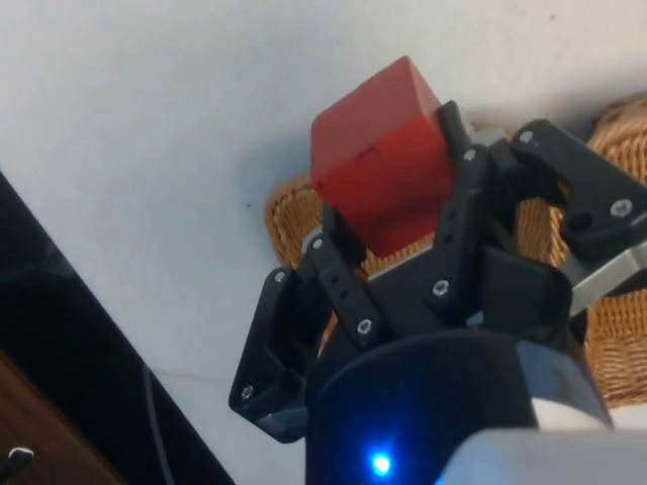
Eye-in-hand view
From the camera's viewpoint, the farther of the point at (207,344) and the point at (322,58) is the point at (207,344).
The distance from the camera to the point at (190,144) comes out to 17.7 inches.
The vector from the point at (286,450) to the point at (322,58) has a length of 20.8 inches.
